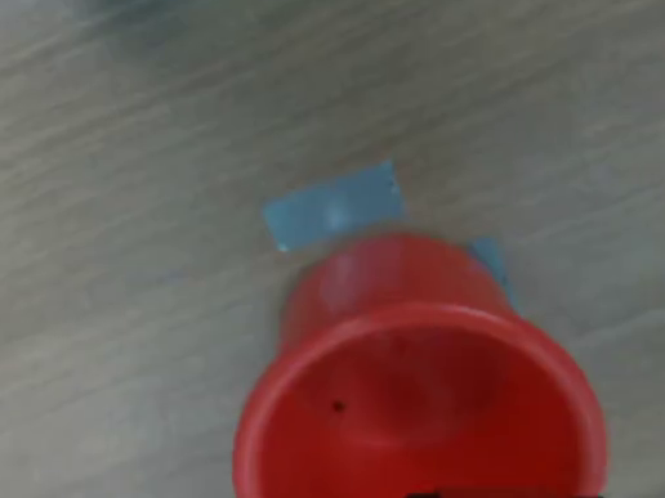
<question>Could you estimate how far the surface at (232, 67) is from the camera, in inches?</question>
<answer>9.3 in</answer>
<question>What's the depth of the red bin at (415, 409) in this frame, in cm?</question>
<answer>27.2 cm</answer>
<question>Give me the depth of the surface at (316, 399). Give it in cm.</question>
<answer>26.5 cm</answer>
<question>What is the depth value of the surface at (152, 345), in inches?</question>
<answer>10.5 in</answer>
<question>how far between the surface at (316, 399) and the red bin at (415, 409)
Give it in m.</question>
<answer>0.035 m</answer>
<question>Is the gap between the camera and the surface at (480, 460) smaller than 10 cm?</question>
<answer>no</answer>
